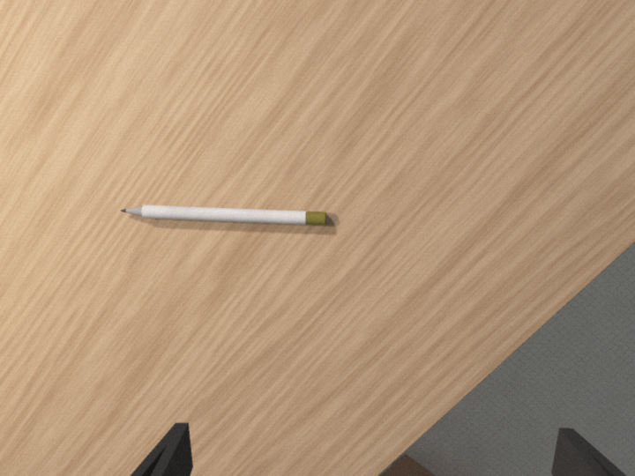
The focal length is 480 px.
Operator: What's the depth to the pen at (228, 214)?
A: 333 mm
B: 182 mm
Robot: A
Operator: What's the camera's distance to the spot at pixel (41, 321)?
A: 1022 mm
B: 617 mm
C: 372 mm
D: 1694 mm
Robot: C
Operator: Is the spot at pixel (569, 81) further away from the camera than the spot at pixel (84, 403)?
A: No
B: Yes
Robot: A
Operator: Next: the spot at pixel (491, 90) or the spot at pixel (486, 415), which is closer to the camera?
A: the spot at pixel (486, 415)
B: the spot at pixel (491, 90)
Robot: B
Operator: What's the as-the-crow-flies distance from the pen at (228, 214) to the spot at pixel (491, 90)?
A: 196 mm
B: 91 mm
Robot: A
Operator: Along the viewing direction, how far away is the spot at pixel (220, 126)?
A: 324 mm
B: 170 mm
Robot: A
